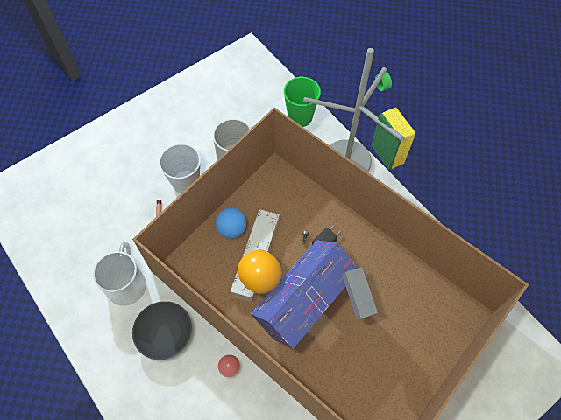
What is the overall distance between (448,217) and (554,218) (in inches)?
15.39

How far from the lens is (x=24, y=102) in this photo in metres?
2.246

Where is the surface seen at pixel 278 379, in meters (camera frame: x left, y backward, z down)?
(0.004, -1.013, 0.312)

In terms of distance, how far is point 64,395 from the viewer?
5.680ft

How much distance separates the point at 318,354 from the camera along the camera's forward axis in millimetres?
1087

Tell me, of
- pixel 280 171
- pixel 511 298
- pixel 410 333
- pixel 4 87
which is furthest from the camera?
pixel 4 87

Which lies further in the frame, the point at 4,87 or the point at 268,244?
the point at 4,87

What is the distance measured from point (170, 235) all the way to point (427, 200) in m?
1.212

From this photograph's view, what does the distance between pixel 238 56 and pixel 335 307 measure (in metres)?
0.712

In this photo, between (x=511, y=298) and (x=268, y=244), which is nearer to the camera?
(x=511, y=298)

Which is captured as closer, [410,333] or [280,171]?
[410,333]

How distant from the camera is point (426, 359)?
108.5cm

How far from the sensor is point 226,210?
3.811 ft

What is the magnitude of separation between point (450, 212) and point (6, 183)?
1.475 m

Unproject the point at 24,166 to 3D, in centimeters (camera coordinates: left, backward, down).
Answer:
(59.5, -128.1, -10.1)

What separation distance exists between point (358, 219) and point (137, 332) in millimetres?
526

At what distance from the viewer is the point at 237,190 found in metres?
1.253

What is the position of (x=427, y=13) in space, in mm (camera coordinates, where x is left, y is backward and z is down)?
(-664, -2489, -890)

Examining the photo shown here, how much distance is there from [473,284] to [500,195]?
1078mm

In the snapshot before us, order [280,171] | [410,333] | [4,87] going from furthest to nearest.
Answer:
[4,87] > [280,171] > [410,333]

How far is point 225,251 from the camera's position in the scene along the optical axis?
3.888 feet

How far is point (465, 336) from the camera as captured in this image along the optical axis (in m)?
1.106

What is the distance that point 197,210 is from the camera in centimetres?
115.4
